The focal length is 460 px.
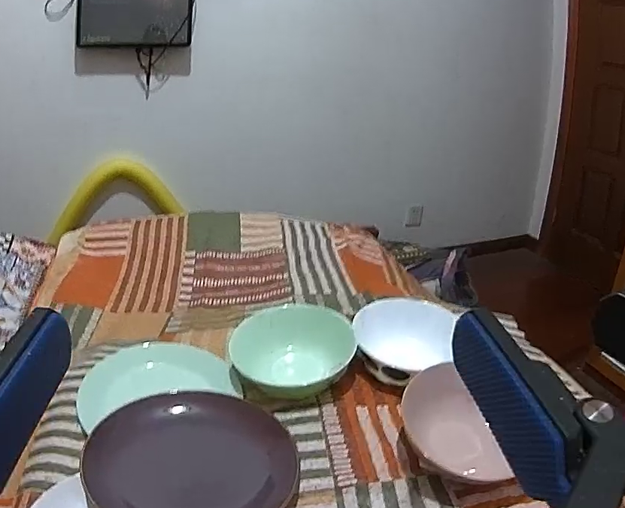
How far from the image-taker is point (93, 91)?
4.582 feet

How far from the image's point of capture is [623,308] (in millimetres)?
114

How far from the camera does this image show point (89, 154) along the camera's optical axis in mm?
1479

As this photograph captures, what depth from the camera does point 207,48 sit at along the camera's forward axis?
1.48 m

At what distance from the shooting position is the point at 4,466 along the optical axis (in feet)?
0.23

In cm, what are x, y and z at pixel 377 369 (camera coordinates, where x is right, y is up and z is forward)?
(7.6, -13.4, 51.8)

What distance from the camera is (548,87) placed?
6.977ft

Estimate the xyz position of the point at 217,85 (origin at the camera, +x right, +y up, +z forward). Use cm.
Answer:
(-33.5, 59.8, 154.5)

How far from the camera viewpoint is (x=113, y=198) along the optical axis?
156.1 cm

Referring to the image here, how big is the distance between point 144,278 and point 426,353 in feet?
1.74

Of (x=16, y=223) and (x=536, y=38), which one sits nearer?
(x=16, y=223)

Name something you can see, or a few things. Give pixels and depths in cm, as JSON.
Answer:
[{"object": "white bowl", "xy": [402, 344], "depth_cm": 59.5}, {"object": "pink bowl", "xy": [450, 430], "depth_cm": 45.2}, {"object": "light green plate", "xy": [142, 370], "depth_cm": 52.6}, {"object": "green bowl", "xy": [291, 359], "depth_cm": 56.3}, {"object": "yellow arch", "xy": [119, 170], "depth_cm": 151.2}, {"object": "striped cloth table", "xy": [232, 272], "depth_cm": 86.2}]

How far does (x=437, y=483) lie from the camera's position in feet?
1.29

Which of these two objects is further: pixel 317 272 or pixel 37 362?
pixel 317 272

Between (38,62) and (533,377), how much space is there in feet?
5.51

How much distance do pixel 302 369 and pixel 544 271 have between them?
207.9 centimetres

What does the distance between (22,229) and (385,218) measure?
1513mm

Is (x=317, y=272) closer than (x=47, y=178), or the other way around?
(x=317, y=272)
